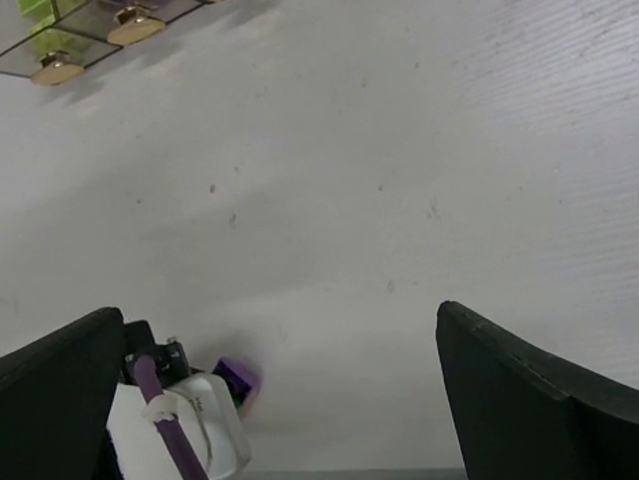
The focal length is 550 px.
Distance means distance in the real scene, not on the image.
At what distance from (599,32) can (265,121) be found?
0.646ft

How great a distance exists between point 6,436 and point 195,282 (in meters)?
0.313

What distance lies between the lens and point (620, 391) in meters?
0.087

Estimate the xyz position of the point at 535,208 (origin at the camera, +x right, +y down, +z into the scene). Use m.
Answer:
(0.116, -0.017, 0.297)

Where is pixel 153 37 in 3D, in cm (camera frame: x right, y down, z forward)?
(-12.2, -14.8, 39.3)

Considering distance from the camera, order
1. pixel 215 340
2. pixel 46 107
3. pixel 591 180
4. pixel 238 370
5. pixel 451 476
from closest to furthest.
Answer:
1. pixel 591 180
2. pixel 451 476
3. pixel 238 370
4. pixel 215 340
5. pixel 46 107

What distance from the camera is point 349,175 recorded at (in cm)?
33.9

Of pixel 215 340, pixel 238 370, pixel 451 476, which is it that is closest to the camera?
pixel 451 476

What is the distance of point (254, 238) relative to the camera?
373mm

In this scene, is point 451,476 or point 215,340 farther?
point 215,340

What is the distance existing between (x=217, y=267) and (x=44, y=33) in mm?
195

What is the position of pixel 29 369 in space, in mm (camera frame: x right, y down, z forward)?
(-53, 24, 97)

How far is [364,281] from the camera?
34.2 cm

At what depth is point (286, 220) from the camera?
361 millimetres

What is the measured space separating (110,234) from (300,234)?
0.560 feet

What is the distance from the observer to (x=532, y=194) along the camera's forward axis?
0.973ft

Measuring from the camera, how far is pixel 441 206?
318 mm

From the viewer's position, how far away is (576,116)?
284 millimetres

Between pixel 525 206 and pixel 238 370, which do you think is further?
pixel 238 370

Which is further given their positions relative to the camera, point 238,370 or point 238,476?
point 238,476

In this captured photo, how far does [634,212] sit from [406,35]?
15.6cm

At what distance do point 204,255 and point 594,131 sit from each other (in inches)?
10.18

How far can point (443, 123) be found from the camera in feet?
1.027
